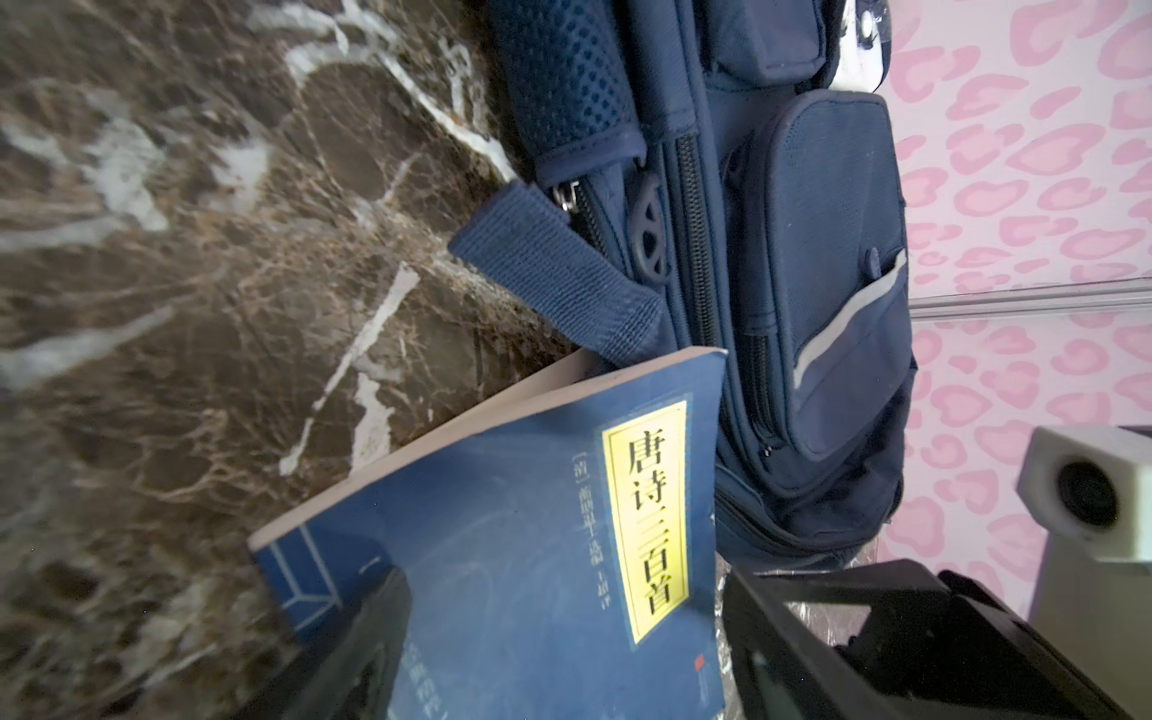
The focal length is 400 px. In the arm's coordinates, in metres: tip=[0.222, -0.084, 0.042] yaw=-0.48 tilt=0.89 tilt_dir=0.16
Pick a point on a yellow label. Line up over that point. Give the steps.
Yellow label: at (645, 446)
Going straight down, the gripper lands at: (493, 556)
Error right in the picture ~ 0.046 m
Error up in the picture ~ 0.025 m
Picture right, in the arm's axes = (cos(yaw), sin(yaw)) = (cos(-0.48), sin(-0.48)) = (0.887, -0.462)
Picture up, in the arm's axes = (-sin(yaw), cos(yaw)) = (0.462, 0.887)
Move = error right * picture right + error up * picture up = 0.046 * (0.887, -0.462) + 0.025 * (0.462, 0.887) = (0.052, 0.001) m
New position = tip + move = (0.222, -0.084) + (0.052, 0.001) = (0.274, -0.083) m
Length of the move = sqrt(0.052**2 + 0.001**2) = 0.052 m
Lined up to begin with (within 0.02 m)? 0.052 >= 0.02, so no
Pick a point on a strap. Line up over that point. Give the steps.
Strap: at (518, 241)
Going straight down, the gripper lands at: (493, 556)
Error right in the picture ~ 0.000 m
Error up in the picture ~ 0.080 m
Picture right, in the arm's axes = (cos(yaw), sin(yaw)) = (cos(-0.48), sin(-0.48)) = (0.887, -0.462)
Picture up, in the arm's axes = (-sin(yaw), cos(yaw)) = (0.462, 0.887)
Move = error right * picture right + error up * picture up = 0.000 * (0.887, -0.462) + 0.080 * (0.462, 0.887) = (0.037, 0.071) m
New position = tip + move = (0.222, -0.084) + (0.037, 0.071) = (0.259, -0.013) m
Length of the move = sqrt(0.037**2 + 0.071**2) = 0.080 m
Lined up to begin with (within 0.02 m)? 0.080 >= 0.02, so no
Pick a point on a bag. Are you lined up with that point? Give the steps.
Bag: at (717, 226)
Going straight down, the gripper lands at: (493, 556)
Error right in the picture ~ 0.075 m
Error up in the picture ~ 0.096 m
Picture right, in the arm's axes = (cos(yaw), sin(yaw)) = (cos(-0.48), sin(-0.48)) = (0.887, -0.462)
Picture up, in the arm's axes = (-sin(yaw), cos(yaw)) = (0.462, 0.887)
Move = error right * picture right + error up * picture up = 0.075 * (0.887, -0.462) + 0.096 * (0.462, 0.887) = (0.111, 0.051) m
New position = tip + move = (0.222, -0.084) + (0.111, 0.051) = (0.333, -0.033) m
Length of the move = sqrt(0.111**2 + 0.051**2) = 0.122 m
Lined up (within 0.02 m)? 0.122 >= 0.02, so no
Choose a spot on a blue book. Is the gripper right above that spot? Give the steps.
Blue book: at (542, 521)
Going straight down, the gripper lands at: (493, 556)
Error right in the picture ~ 0.014 m
Error up in the picture ~ 0.007 m
Picture right, in the arm's axes = (cos(yaw), sin(yaw)) = (cos(-0.48), sin(-0.48)) = (0.887, -0.462)
Picture up, in the arm's axes = (-sin(yaw), cos(yaw)) = (0.462, 0.887)
Move = error right * picture right + error up * picture up = 0.014 * (0.887, -0.462) + 0.007 * (0.462, 0.887) = (0.016, 0.000) m
New position = tip + move = (0.222, -0.084) + (0.016, 0.000) = (0.238, -0.084) m
Length of the move = sqrt(0.016**2 + 0.000**2) = 0.016 m
Lined up (within 0.02 m)? 0.016 < 0.02, so yes
